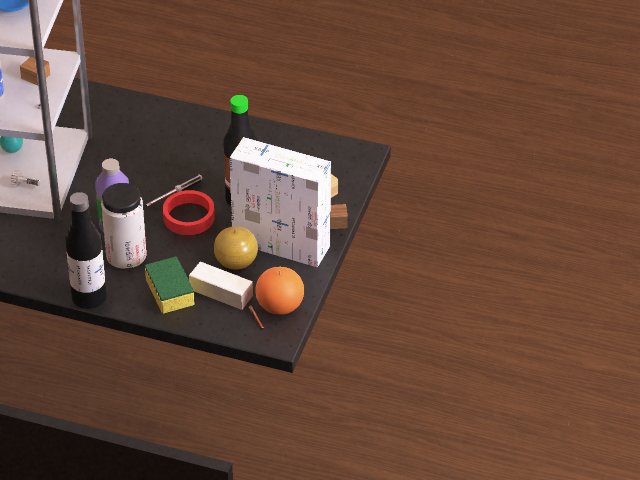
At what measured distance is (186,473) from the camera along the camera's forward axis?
124.25 inches

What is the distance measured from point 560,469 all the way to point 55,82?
4.714ft

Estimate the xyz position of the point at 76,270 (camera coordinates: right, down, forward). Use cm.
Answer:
(-41.1, 5.2, 345.5)

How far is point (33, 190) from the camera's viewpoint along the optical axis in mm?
3708

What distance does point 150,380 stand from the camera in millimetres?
4529

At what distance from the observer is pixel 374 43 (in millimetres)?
5392

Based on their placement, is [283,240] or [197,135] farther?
[197,135]

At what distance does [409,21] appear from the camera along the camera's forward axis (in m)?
5.46

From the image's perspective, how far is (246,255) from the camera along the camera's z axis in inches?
139.56

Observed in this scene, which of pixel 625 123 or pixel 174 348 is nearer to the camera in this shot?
pixel 174 348

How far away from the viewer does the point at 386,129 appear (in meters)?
5.14

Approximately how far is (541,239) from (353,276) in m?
0.47

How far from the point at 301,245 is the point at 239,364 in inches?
41.04

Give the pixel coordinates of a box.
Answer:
(282, 200)

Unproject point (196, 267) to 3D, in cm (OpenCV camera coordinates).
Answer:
(-21.3, 4.8, 353.6)

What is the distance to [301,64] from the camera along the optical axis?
532.8 cm

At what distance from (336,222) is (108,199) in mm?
422

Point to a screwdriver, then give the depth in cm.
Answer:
(179, 187), 372.1 cm

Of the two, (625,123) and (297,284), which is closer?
(297,284)
